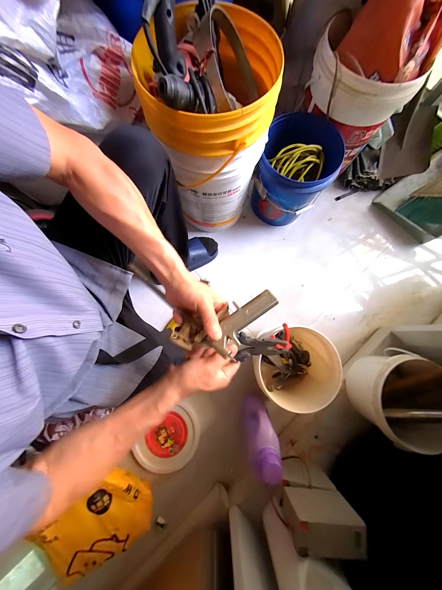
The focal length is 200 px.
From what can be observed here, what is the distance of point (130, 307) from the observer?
1.544 ft

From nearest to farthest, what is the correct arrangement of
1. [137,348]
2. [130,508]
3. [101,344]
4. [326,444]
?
1. [101,344]
2. [137,348]
3. [130,508]
4. [326,444]

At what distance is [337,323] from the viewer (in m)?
0.76

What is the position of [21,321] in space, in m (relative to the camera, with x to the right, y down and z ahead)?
(-0.203, 0.027, 0.201)

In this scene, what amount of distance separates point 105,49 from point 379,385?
105.7 cm

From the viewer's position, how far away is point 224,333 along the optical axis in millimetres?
314

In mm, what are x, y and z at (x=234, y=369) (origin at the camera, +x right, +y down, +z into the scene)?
(25, 134, 353)

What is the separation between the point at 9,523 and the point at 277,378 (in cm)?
63.0

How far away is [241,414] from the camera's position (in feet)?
2.17

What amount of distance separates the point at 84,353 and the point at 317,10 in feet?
4.45

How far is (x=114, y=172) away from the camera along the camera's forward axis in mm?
294

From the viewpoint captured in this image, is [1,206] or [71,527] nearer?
[1,206]

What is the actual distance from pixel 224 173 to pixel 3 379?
1.805 ft

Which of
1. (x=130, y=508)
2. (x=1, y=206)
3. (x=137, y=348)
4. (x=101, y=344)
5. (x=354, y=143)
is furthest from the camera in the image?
(x=354, y=143)

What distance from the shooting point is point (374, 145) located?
786mm

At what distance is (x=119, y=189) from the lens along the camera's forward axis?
294mm

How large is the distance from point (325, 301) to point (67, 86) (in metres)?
0.96

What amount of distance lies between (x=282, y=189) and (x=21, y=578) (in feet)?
4.97

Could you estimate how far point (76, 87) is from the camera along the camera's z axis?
43.8 centimetres

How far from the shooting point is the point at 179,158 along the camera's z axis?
477 mm

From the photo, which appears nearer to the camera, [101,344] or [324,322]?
[101,344]

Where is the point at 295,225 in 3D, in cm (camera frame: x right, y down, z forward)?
(32.3, -30.1, 85.5)

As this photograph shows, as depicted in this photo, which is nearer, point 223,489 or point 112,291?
point 112,291
